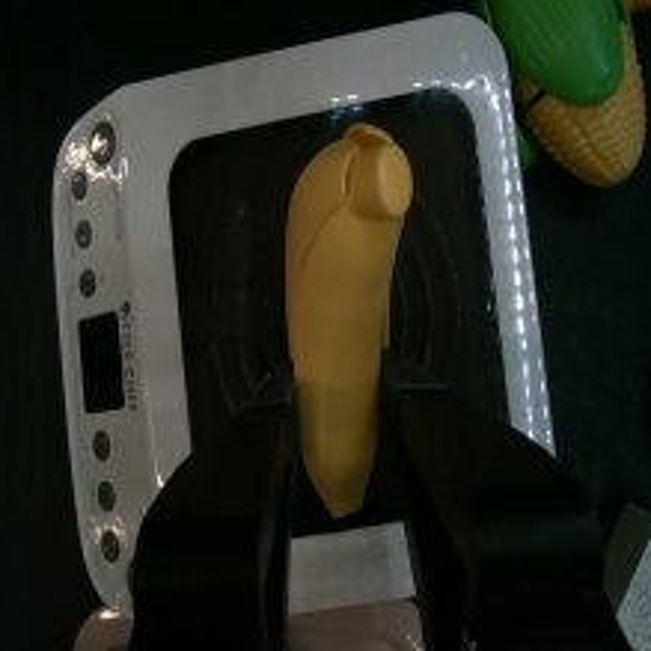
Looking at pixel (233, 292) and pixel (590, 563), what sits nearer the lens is pixel (590, 563).
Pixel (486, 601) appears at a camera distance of 2.9 inches.
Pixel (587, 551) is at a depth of 2.8 inches.
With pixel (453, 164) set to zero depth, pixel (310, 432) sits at -1.4 inches.
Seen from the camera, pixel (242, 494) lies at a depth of 3.2 inches.
